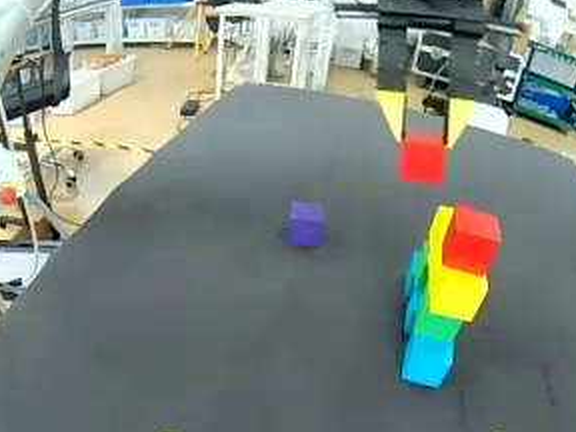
Seen from the camera, the spot at pixel (557, 239) lies at a depth of 45.9 cm.
Seen from the camera, the spot at pixel (471, 253) lies at a depth of 24.2 cm.
Behind the spot at pixel (481, 233), at a greater camera distance, sits the spot at pixel (13, 245), by 77.0 cm.
From the camera's viewpoint, the closer of the spot at pixel (489, 117) and the spot at pixel (439, 21) is the spot at pixel (439, 21).
The Euclidean distance from the spot at pixel (489, 117) to the spot at pixel (439, 21) measures 246.9 cm.
The z-distance from the camera to the spot at pixel (297, 63) is 266.5 cm.
distance from the spot at pixel (297, 63) to the spot at pixel (557, 239) is roughly 245.4 cm
